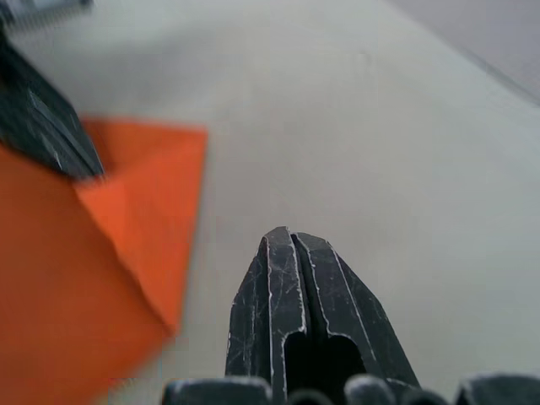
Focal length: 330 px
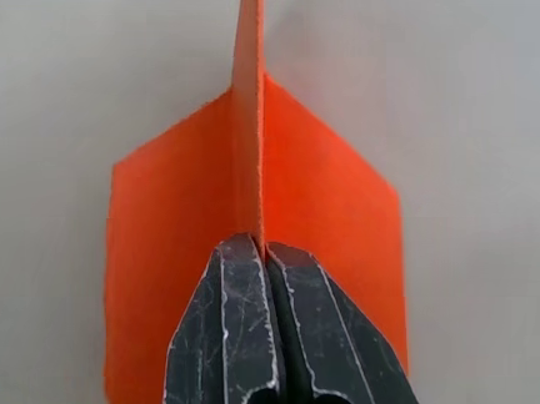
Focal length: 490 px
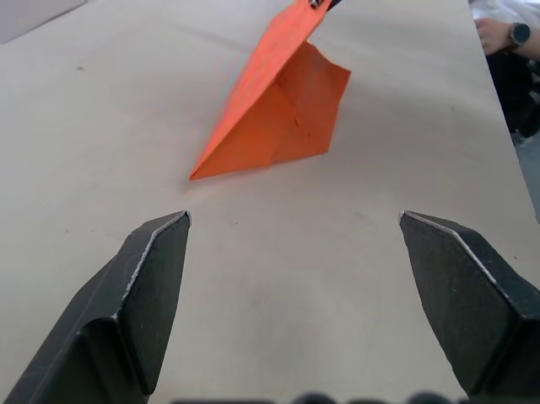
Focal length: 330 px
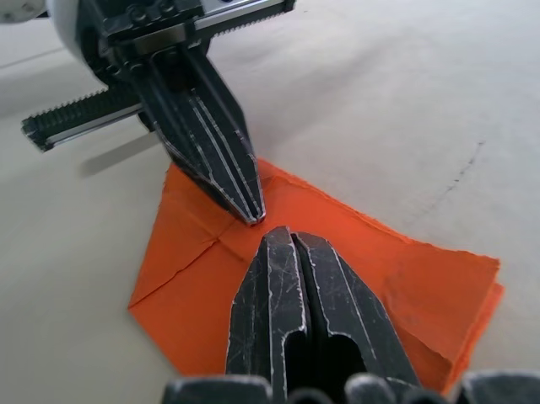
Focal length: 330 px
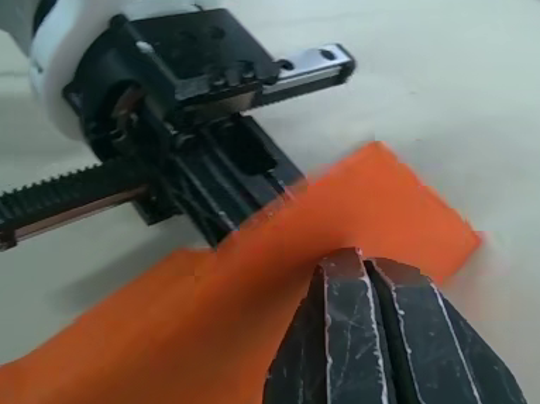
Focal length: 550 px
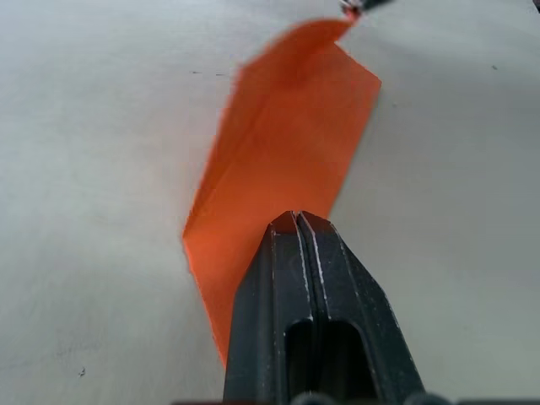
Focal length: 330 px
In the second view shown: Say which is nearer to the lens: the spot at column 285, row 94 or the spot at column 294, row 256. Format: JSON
{"result": "spot at column 294, row 256"}
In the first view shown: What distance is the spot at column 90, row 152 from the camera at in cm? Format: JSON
{"result_cm": 14.4}
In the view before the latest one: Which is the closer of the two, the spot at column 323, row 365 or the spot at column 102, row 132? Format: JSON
{"result": "spot at column 323, row 365"}
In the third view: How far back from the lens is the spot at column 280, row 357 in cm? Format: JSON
{"result_cm": 13.1}
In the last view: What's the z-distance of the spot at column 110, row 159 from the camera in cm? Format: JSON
{"result_cm": 11.0}
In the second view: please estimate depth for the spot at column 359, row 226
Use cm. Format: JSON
{"result_cm": 13.2}
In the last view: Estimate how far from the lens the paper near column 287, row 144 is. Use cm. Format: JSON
{"result_cm": 12.2}
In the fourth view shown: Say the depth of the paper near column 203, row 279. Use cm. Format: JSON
{"result_cm": 10.7}
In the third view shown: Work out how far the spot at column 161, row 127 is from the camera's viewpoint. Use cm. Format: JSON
{"result_cm": 21.1}
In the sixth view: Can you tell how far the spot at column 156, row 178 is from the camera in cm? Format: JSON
{"result_cm": 10.9}
